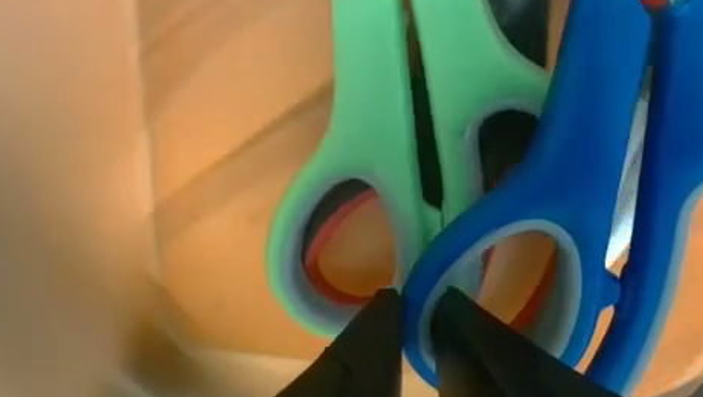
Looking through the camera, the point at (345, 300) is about 5.3 in away.
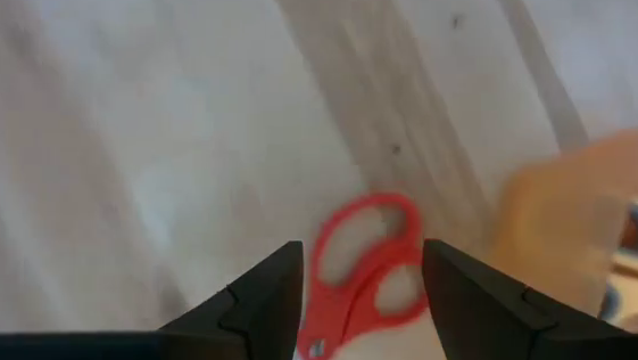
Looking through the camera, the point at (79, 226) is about 6.1 in away.
